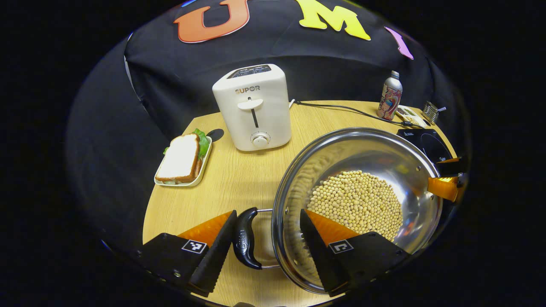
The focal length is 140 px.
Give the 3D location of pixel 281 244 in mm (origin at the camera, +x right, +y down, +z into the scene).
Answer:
(8, 89, 97)

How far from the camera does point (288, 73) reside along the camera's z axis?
0.392 metres

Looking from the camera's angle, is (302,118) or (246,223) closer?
(246,223)

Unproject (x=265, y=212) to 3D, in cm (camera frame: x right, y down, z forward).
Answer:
(-1.0, 9.3, 18.1)

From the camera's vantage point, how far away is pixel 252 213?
5.20 inches

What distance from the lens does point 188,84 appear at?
355 mm

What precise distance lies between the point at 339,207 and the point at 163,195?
1.069ft

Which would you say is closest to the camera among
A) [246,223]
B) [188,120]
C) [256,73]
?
[246,223]

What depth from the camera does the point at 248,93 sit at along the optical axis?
6.44 inches

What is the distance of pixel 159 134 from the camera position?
1.394 feet

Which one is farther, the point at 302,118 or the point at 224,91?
the point at 302,118

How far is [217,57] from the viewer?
30.7 centimetres

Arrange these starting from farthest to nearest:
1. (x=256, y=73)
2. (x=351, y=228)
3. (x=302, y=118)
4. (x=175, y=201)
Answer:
(x=302, y=118)
(x=175, y=201)
(x=256, y=73)
(x=351, y=228)

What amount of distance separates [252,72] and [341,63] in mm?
400

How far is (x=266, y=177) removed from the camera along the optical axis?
0.223 metres

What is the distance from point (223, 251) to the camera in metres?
0.080

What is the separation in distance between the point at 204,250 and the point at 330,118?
1.219 ft

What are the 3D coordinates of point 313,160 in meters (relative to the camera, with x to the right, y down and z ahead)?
(0.056, 0.008, 0.176)

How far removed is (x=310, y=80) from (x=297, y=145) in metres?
0.335

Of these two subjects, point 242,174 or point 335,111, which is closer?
point 242,174

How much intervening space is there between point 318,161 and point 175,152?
0.894 feet

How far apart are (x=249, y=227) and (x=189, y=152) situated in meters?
0.199

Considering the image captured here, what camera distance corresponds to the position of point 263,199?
0.640 feet
